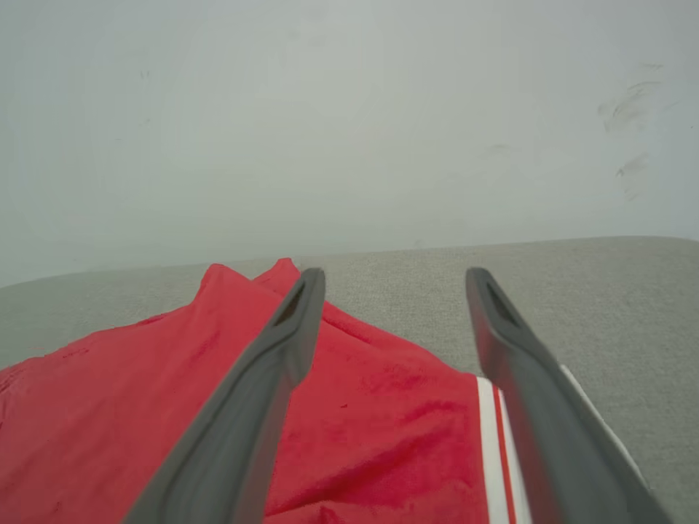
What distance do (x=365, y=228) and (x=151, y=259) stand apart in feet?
1.548

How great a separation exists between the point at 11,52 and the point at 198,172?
36.1 cm

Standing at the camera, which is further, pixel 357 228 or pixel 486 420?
pixel 357 228

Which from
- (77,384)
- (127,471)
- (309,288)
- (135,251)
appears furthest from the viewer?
(135,251)

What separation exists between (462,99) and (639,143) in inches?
11.08

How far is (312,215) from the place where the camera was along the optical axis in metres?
0.665

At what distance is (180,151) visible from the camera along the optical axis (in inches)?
25.71

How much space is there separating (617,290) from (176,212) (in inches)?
28.68

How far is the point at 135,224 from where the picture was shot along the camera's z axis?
759 mm

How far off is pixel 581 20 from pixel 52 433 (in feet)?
2.333

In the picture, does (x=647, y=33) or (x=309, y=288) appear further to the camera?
(x=647, y=33)

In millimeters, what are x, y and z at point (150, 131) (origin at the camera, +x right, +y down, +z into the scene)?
(-343, -227, 645)

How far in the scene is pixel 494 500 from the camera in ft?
0.583

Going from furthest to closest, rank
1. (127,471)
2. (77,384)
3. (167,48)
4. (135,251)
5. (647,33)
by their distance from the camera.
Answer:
(135,251), (167,48), (647,33), (77,384), (127,471)

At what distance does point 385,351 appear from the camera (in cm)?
27.4

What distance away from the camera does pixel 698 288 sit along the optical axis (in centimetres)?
28.4

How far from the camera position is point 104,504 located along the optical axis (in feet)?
0.730

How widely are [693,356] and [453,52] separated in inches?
18.17

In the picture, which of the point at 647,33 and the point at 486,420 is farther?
the point at 647,33

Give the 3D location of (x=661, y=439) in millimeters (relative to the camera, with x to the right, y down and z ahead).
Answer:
(183, 106, 184)

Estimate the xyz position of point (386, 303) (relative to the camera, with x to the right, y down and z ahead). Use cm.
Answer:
(3.7, 4.0, 34.6)

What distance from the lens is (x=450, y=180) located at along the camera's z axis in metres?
0.578

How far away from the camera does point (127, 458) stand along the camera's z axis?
24.9 cm
